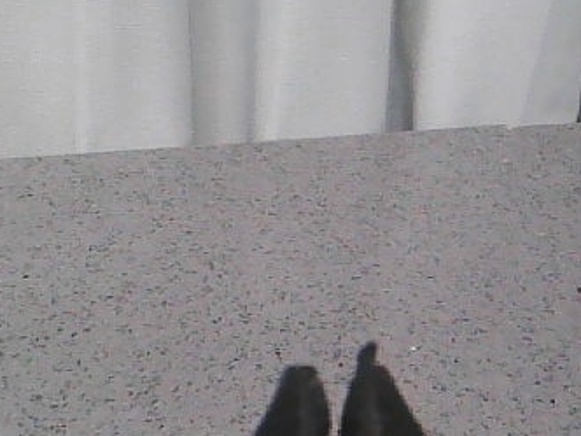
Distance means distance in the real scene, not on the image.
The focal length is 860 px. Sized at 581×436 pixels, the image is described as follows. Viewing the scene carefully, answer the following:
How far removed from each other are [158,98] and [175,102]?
1.2 cm

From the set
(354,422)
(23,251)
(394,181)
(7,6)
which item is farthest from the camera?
(394,181)

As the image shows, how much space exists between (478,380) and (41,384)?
192 millimetres

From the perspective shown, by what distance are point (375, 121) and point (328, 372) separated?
24.0 cm

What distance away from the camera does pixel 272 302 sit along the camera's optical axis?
429 mm

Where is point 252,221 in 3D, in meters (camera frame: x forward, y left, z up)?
(0.483, 0.021, -0.002)

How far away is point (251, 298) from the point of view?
430 millimetres

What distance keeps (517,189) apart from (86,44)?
0.889ft

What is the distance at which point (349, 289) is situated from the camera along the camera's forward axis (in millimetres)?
441

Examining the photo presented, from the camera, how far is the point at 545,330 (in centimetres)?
42.7

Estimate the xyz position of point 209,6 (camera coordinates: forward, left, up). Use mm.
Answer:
(518, 49, 127)

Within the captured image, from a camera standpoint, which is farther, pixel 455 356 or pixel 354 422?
pixel 455 356

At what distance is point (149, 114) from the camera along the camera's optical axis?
52.2cm

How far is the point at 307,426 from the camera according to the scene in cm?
9.4

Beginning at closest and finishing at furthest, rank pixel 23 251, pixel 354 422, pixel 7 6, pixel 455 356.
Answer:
pixel 354 422 → pixel 455 356 → pixel 23 251 → pixel 7 6

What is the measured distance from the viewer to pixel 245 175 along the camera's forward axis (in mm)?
520

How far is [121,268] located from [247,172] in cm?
11.5

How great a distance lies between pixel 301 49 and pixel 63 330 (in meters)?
0.230

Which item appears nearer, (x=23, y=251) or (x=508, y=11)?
(x=23, y=251)

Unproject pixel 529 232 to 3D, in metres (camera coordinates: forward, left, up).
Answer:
(0.498, -0.139, -0.008)

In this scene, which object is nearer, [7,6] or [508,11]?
[7,6]

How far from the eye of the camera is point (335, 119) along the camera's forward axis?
1.876 feet

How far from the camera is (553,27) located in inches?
21.93
